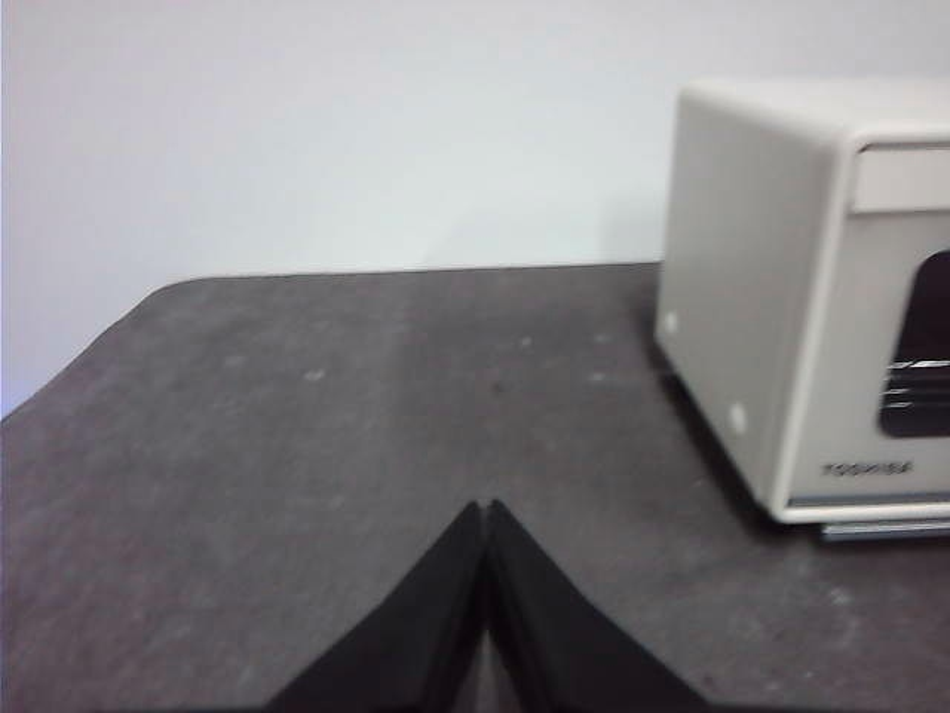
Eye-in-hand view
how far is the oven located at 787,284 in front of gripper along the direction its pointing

Roughly 176 millimeters

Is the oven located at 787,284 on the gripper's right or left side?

Right

